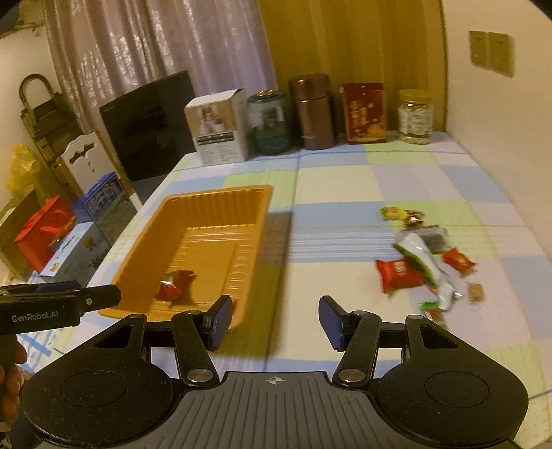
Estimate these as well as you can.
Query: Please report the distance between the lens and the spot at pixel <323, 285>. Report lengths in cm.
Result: It's about 33.4 centimeters away.
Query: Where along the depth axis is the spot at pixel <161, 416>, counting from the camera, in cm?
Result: 4.0 centimeters.
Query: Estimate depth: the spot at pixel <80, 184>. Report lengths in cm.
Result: The camera is 110.0 centimeters from the spot at pixel <80, 184>.
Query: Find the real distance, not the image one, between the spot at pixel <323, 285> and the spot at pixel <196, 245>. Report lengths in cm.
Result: The distance is about 23.9 centimeters.
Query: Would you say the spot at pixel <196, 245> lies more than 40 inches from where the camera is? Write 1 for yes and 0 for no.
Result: 0
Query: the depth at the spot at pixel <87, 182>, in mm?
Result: I'd say 1149 millimeters.
